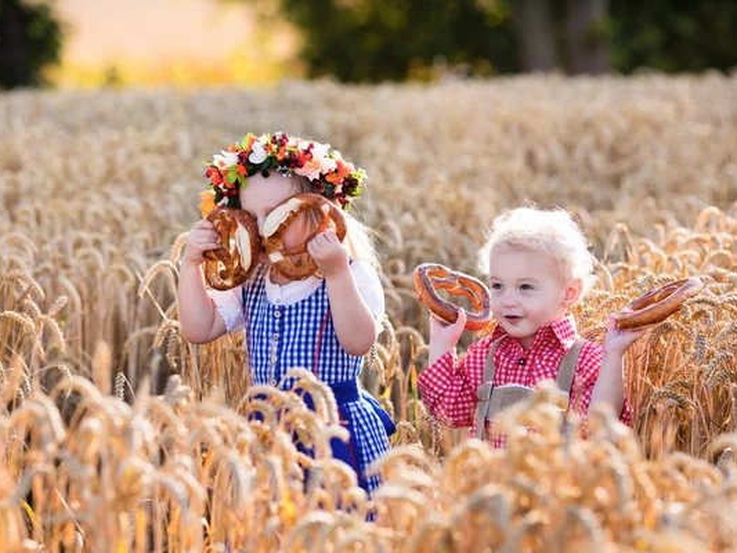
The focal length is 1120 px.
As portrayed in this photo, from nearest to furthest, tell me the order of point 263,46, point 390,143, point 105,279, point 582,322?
point 582,322 → point 105,279 → point 390,143 → point 263,46

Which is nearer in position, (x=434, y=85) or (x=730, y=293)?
(x=730, y=293)

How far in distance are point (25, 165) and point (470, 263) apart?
3656mm

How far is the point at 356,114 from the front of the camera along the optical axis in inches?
424

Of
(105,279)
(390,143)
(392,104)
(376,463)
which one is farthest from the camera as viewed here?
(392,104)

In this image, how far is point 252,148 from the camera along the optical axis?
3.19 meters

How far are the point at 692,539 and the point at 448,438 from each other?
102 centimetres

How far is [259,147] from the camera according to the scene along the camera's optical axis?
3.18 metres

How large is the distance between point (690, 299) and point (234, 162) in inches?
54.7

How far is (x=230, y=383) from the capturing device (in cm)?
373

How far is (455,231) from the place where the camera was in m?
5.91

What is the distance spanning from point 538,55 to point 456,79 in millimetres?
7099

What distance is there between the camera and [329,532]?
7.11 ft

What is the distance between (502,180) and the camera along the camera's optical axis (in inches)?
319

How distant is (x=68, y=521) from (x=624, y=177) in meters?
6.71

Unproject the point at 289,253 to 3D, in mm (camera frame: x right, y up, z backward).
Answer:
(-220, 64, -3124)

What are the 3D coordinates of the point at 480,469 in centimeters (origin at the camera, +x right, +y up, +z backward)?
(23, -39, -227)

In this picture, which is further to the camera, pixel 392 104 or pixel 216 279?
pixel 392 104

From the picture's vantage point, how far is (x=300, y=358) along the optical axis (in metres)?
3.18

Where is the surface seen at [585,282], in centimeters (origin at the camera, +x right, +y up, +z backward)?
(65, -2, -336)

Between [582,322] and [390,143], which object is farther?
[390,143]

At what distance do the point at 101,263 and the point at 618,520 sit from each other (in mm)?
2796

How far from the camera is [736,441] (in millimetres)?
1987
